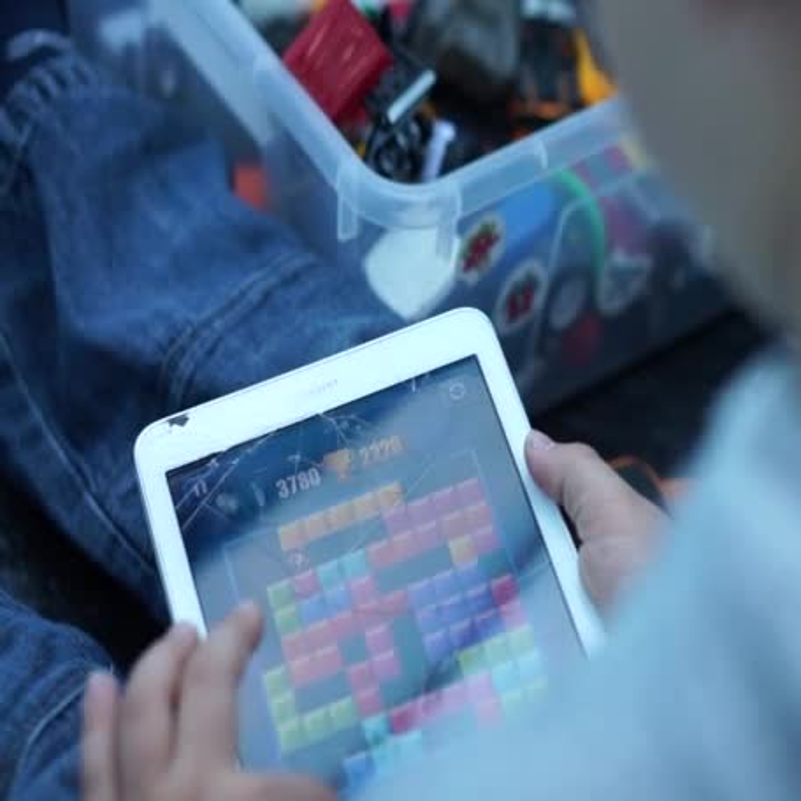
| the sticker on box @ 522,297 long side | 35 millimeters. |
| shallower of the sticker on box @ 522,297 and the white tablet | The white tablet. |
| the white tablet breadth | 138 millimeters. |
